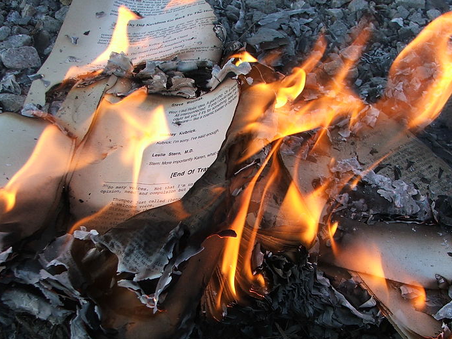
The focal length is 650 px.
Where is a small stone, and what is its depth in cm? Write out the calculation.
Position in the image: (20, 57)
Opposite edges: (0, 56), (40, 60)
Size in pixels = sqrt((40 - 0)**2 + (60 - 56)**2) = 40 px
Actual size ~ 2.9 cm
Depth = focal length * actual size / size in pixels = 650 * 2.9 / 40 = 47.1 cm
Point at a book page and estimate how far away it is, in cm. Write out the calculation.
Position in the image: (159, 149)
Opposite edges: (71, 205), (237, 90)
Size in pixels = sqrt((237 - 71)**2 + (205 - 90)**2) = 202 px
Actual size ~ 11.8 cm
Depth = focal length * actual size / size in pixels = 650 * 11.8 / 202 = 38.0 cm
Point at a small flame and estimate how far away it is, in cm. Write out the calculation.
Position in the image: (141, 131)
Opposite edges: (135, 205), (144, 90)
Size in pixels = sqrt((144 - 135)**2 + (205 - 90)**2) = 115 px
Actual size ~ 7.0 cm
Depth = focal length * actual size / size in pixels = 650 * 7.0 / 115 = 39.6 cm
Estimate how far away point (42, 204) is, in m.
0.354
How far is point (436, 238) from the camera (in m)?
0.360
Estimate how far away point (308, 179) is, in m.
0.376
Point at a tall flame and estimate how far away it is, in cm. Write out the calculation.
Position in the image: (112, 45)
Opposite edges: (68, 78), (135, 14)
Size in pixels = sqrt((135 - 68)**2 + (78 - 14)**2) = 93 px
Actual size ~ 6.8 cm
Depth = focal length * actual size / size in pixels = 650 * 6.8 / 93 = 47.5 cm
